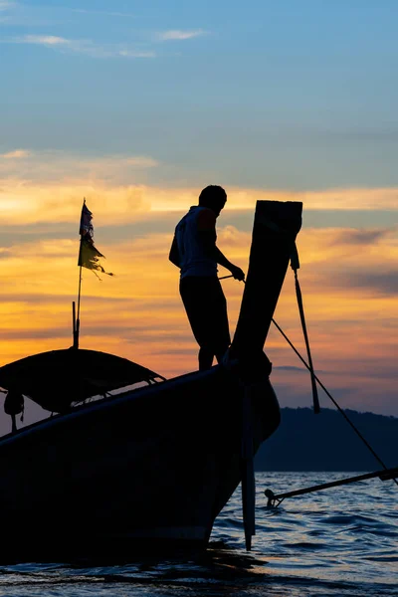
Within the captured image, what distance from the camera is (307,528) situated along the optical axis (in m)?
20.3

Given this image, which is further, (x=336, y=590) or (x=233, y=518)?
(x=233, y=518)

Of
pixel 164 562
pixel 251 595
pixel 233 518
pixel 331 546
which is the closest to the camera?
pixel 251 595

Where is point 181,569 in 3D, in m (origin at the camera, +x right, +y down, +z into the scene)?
(-0.19, 3.01, 11.01)

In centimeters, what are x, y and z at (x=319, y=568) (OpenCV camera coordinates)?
(148, 330, 1212)

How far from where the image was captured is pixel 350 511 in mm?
27250

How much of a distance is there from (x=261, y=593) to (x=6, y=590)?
8.13 ft

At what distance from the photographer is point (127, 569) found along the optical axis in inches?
434

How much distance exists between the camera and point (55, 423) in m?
12.0

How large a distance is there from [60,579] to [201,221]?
4174mm

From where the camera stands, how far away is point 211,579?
1027 centimetres

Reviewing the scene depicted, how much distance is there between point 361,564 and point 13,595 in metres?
5.36

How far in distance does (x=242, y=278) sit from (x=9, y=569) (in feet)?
14.4

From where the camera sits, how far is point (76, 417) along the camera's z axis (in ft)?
39.2

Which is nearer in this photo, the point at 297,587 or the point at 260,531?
the point at 297,587

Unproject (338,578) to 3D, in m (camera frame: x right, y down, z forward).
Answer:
(1.56, 3.12, 11.04)

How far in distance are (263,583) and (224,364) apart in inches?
96.9

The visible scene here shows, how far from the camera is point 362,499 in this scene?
39.2 metres

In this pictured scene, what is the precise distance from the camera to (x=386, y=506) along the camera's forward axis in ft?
102

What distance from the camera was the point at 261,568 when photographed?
11688 mm

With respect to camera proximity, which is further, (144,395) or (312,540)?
(312,540)

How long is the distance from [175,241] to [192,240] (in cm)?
81

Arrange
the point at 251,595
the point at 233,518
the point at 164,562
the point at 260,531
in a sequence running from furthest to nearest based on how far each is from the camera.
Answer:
the point at 233,518
the point at 260,531
the point at 164,562
the point at 251,595
